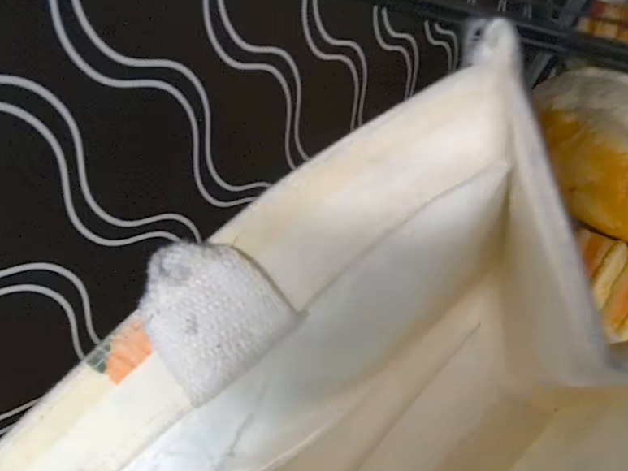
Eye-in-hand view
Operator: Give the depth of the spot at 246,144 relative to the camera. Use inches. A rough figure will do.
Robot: 10 in
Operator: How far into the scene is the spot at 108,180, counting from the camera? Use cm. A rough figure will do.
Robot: 19 cm
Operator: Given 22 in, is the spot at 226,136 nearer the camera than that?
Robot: Yep
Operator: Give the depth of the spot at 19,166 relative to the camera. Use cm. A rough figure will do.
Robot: 17 cm
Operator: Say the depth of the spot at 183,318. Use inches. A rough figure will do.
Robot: 6 in
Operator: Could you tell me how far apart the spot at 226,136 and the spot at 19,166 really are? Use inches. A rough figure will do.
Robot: 3 in
